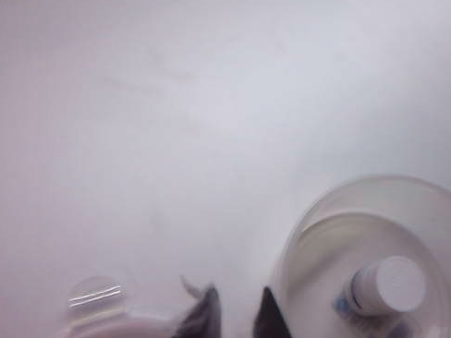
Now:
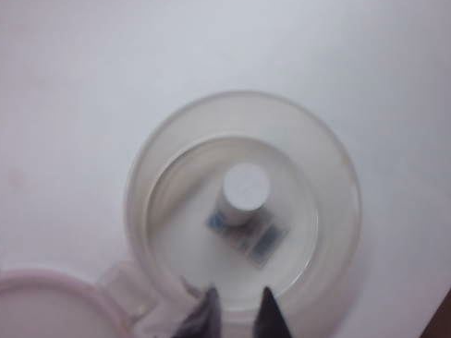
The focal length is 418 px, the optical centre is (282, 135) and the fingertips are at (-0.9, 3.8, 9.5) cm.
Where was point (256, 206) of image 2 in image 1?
[407, 308]
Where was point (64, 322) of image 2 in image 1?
out of view
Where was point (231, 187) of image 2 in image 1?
[383, 280]
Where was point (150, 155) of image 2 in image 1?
[305, 220]
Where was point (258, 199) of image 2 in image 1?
[410, 301]
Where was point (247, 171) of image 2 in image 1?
[403, 267]
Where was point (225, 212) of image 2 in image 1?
[363, 302]
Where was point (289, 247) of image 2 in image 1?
out of view
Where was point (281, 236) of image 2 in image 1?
out of view
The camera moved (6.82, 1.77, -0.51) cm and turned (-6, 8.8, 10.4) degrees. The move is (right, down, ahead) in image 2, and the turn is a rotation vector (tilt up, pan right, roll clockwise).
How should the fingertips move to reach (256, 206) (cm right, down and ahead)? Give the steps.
Same point in image 1: (407, 308)
Lens distortion: small
Without the rotation = (407, 308) rotated by (6, -8.8, -10.4) degrees = (360, 236)
Disparity in x = 360 - 256 = 104 px
Pixels from centre = 360 - 282 = 78 px
Depth = (focal length * move right - pixels from centre * move ahead) / disparity = (418 * 6.82 - 78 * (-0.51)) / 104 = (2850.76 - (-39.78)) / 104 = 2890.54 / 104 = 27.8 cm
Right of the camera = (x - centre x) * depth / focal length = (256 - 282) * 27.8 / 418 = -1.7 cm
Down from the camera = (y - centre y) * depth / focal length = (206 - 135) * 27.8 / 418 = 4.7 cm
Offset = (right, down, depth) - fingertips = (-1.7, 4.7, 27.8) - (-0.9, 3.8, 9.5) = (-0.8, 0.9, 18.3) cm
Would the fingertips close on that exact spot? no
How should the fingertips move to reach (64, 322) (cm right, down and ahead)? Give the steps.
Same point in image 1: out of view, so can't triangulate
Depth by eye: about 28.5 cm
Right of the camera: about -14.7 cm
Down from the camera: about 12.7 cm
Offset = (right, down, depth) - fingertips = (-14.7, 12.7, 28.5) - (-0.9, 3.8, 9.5) = (-13.8, 8.9, 19.0) cm
Would the fingertips close on that exact spot? no
